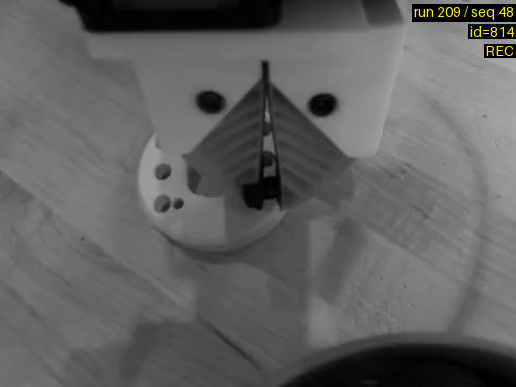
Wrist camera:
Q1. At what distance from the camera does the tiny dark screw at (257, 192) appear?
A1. approximately 7 inches

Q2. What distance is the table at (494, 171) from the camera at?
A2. approximately 8 inches

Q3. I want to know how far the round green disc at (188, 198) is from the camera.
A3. approximately 9 inches

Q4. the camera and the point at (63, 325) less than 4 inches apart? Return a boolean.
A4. false

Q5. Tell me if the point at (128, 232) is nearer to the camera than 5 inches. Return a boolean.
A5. false

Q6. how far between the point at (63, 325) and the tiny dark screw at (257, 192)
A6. approximately 5 inches

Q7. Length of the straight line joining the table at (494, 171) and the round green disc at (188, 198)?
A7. approximately 7 inches

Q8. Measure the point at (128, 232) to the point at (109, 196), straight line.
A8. approximately 1 inch

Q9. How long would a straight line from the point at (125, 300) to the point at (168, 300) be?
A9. approximately 1 inch

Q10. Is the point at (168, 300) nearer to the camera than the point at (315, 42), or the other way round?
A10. the point at (315, 42)

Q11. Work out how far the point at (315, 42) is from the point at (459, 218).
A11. approximately 6 inches

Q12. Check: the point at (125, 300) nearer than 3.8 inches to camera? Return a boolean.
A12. false

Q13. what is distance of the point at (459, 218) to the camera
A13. approximately 8 inches

